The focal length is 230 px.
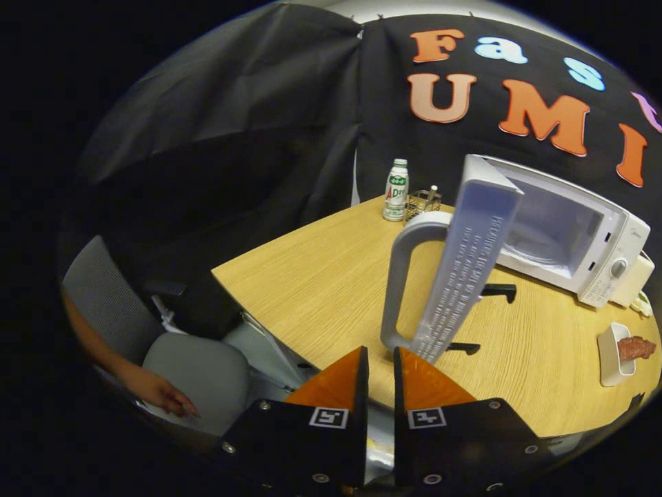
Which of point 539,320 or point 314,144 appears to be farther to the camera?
point 314,144

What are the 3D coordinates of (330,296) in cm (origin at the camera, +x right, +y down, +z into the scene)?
(-0.2, 8.9, 36.0)

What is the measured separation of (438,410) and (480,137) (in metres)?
0.928

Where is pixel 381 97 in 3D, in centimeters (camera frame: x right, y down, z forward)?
(17.6, -78.9, 78.8)

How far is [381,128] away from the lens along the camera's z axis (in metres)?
0.890

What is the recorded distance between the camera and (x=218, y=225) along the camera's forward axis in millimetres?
759

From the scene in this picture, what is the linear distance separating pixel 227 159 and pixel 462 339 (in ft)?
2.759

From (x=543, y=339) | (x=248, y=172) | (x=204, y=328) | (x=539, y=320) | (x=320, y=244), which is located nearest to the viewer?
(x=543, y=339)

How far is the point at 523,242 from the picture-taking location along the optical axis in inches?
15.23

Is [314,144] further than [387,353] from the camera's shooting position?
Yes

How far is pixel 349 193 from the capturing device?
1.124 meters

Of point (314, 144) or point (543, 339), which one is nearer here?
point (543, 339)

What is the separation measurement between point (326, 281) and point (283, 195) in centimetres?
62.2

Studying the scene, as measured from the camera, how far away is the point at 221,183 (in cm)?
69.2

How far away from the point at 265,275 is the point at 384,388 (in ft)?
0.994

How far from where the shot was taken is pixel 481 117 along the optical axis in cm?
55.9

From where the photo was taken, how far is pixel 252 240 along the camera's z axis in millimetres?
892

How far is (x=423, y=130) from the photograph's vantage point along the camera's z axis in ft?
2.516

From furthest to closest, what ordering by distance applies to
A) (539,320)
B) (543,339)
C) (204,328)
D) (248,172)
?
1. (204,328)
2. (248,172)
3. (539,320)
4. (543,339)

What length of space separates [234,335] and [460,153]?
139.1cm

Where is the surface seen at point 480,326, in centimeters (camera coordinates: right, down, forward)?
(21.8, 13.4, 26.3)

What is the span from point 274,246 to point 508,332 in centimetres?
48.9

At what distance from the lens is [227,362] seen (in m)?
0.508
